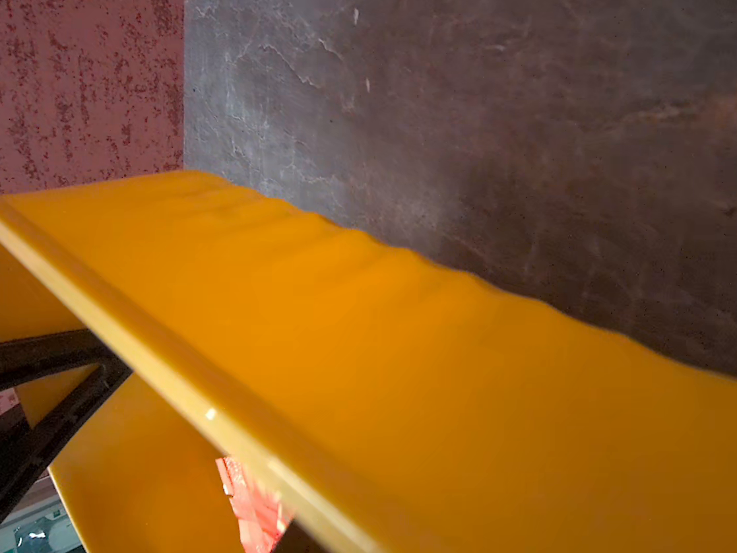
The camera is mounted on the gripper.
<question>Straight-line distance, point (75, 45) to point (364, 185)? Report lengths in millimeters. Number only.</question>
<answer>337</answer>
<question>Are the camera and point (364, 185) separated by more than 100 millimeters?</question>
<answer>Yes.</answer>
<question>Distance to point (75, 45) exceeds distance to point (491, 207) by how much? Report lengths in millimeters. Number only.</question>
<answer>239</answer>
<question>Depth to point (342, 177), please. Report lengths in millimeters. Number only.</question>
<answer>235</answer>
